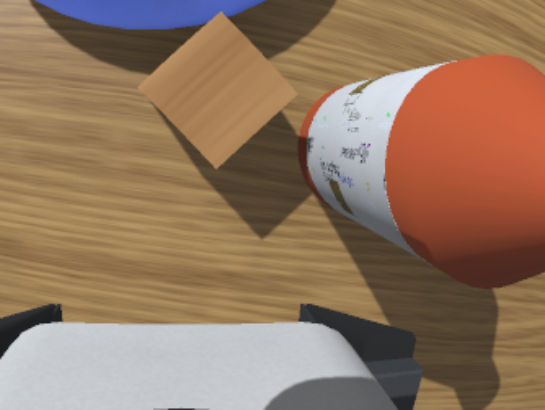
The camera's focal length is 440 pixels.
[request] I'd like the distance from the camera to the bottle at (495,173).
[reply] About 86 mm.
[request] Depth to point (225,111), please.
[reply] About 155 mm.
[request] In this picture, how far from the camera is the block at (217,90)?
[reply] About 153 mm.
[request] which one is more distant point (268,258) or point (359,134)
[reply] Point (268,258).
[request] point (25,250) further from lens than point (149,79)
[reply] Yes.
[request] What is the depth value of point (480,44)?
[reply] About 216 mm.
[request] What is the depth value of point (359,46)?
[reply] About 202 mm.
